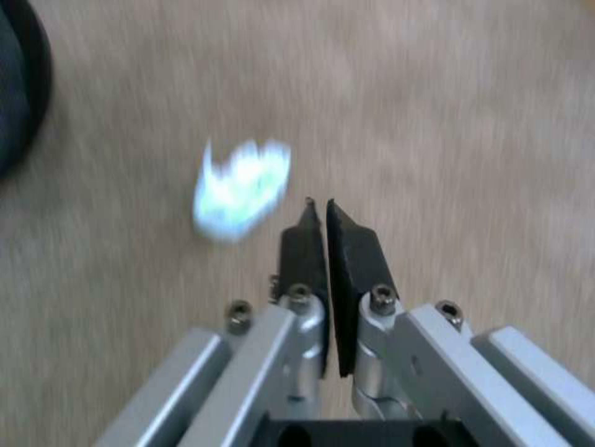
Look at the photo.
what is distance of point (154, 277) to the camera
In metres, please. 0.282 metres
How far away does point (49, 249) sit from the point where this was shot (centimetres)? 28.2 centimetres
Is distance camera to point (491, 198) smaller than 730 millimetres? yes
